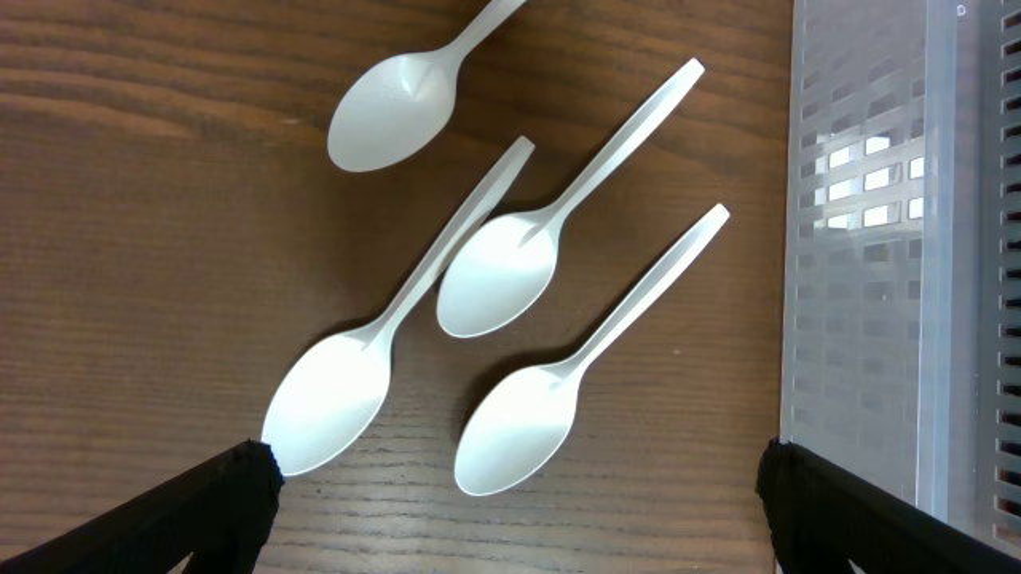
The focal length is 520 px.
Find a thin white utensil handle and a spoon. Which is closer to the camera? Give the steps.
Thin white utensil handle: pixel (689, 246), depth ≈ 23.5 cm
Spoon: pixel (501, 270), depth ≈ 21.2 cm
Compare the depths: 21.2 < 23.5
Answer: spoon
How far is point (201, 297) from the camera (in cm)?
20.6
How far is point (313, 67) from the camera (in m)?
0.21
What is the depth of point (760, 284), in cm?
24.0
